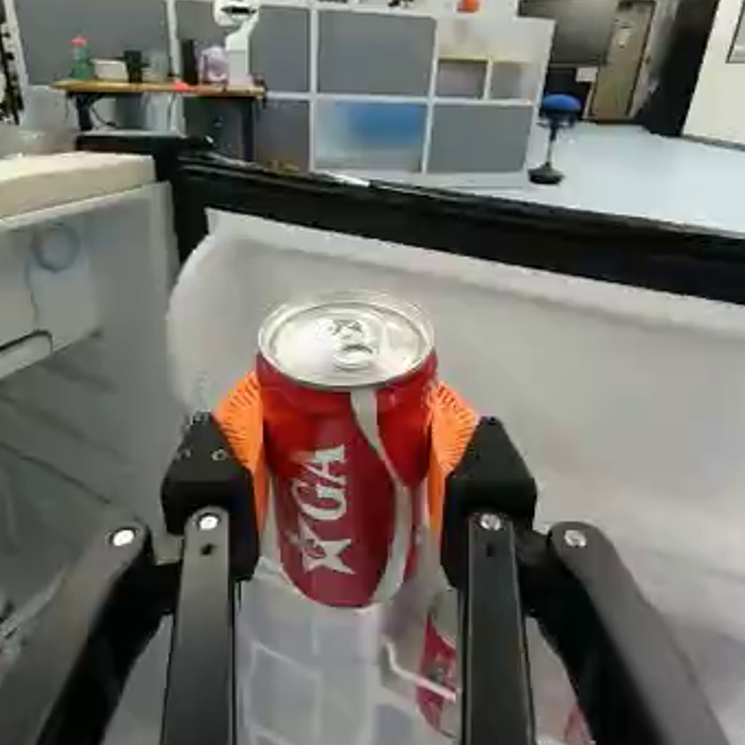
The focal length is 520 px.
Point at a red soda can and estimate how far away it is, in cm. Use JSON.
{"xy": [345, 367], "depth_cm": 16.2}
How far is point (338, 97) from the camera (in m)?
3.53
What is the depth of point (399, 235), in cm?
31.8
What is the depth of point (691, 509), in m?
0.28
